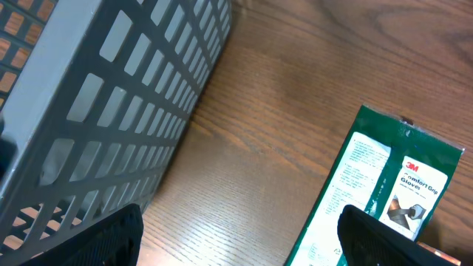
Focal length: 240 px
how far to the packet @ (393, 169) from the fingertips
29.5 centimeters
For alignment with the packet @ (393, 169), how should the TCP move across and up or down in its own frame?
right: 20.2 centimeters and down: 10.6 centimeters
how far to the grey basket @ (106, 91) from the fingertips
9.9 centimeters
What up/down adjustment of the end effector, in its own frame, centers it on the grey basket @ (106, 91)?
up: 3.5 centimeters
